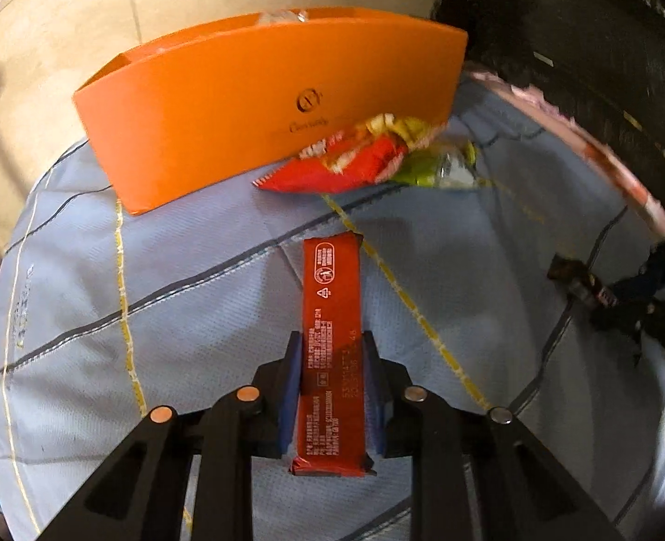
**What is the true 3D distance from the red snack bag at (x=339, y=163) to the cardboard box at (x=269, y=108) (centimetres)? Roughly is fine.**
8 centimetres

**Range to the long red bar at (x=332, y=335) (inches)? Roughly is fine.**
5 inches

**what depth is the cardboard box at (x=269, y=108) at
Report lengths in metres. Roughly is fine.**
0.18 metres

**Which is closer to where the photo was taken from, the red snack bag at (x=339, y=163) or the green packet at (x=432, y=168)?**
The red snack bag

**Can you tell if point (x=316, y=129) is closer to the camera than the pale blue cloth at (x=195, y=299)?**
No

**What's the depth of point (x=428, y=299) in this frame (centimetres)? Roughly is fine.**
15 centimetres

